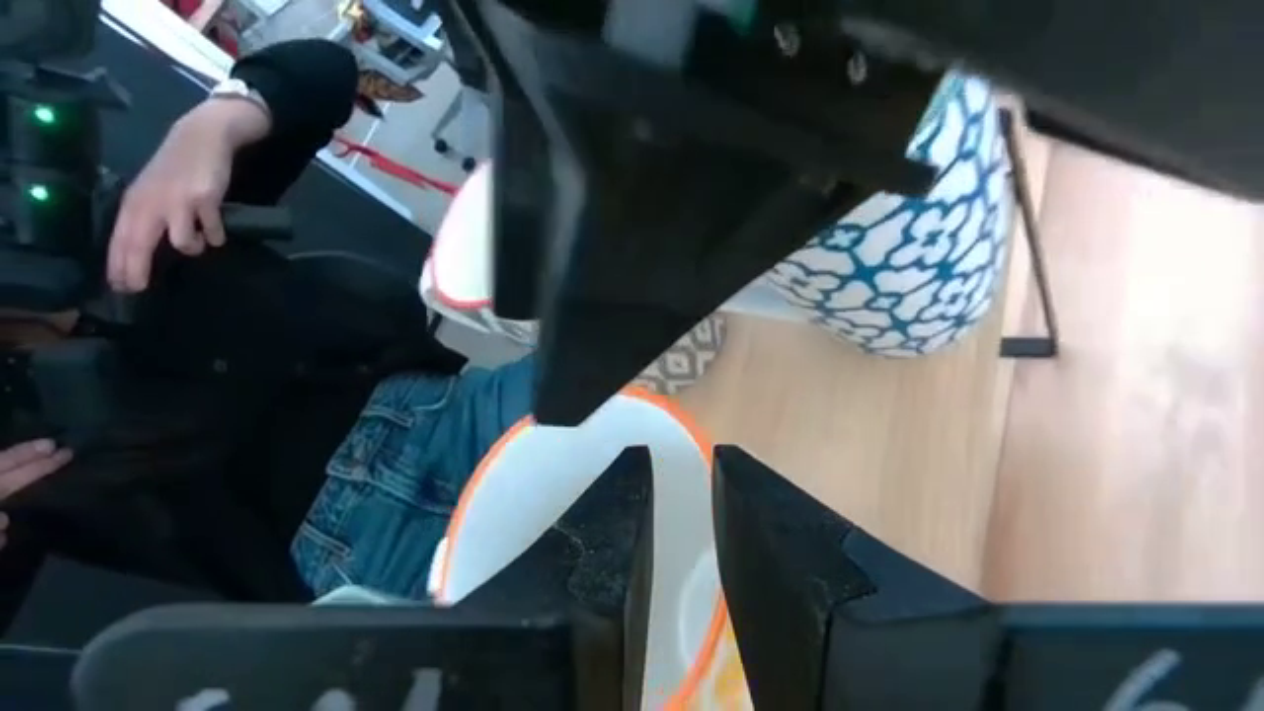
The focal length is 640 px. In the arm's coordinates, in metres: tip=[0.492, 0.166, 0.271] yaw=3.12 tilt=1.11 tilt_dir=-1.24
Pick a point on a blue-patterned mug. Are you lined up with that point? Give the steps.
Blue-patterned mug: pixel (893, 277)
Going straight down, the gripper lands at: (991, 696)
Error right in the picture ≈ 0.034 m, after correcting for the viewing angle (in raw pixels, the point is left of the landing spot)
Error up in the picture ≈ 0.076 m
Picture right, in the arm's axes = (cos(yaw), sin(yaw)) = (cos(3.12), sin(3.12)) = (-1.000, 0.022)
Picture up, in the arm's axes = (-sin(yaw), cos(yaw)) = (-0.022, -1.000)
Move = error right × picture right + error up × picture up = 0.034 × (-1.000, 0.022) + 0.076 × (-0.022, -1.000) = (-0.036, -0.075) m
New position = tip + move = (0.492, 0.166) + (-0.036, -0.075) = (0.456, 0.091) m
Length of the move = √((-0.036)² + (-0.075)²) = 0.083 m
Lined up (within 0.02 m)? 0.083 ≥ 0.02, so no
